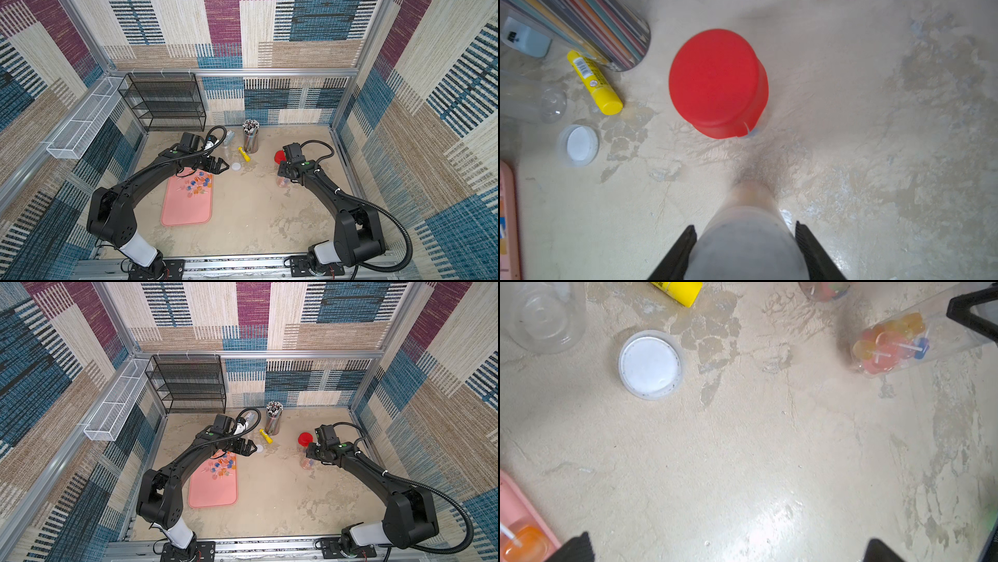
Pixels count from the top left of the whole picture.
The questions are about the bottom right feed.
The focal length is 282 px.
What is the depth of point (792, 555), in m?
0.265
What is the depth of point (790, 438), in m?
0.288
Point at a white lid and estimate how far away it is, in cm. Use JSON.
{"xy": [650, 365], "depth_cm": 24.0}
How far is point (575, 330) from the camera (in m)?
0.208
